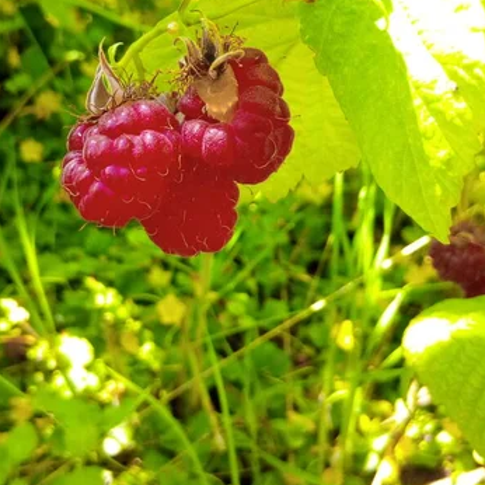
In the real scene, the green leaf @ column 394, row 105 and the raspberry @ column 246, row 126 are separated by 0.022 m, point to point.
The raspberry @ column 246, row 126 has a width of 0.018 m.
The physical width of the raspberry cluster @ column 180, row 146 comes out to 0.036 m.
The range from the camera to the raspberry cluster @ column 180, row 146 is 0.188 m.
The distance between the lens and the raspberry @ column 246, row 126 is 0.187 m.
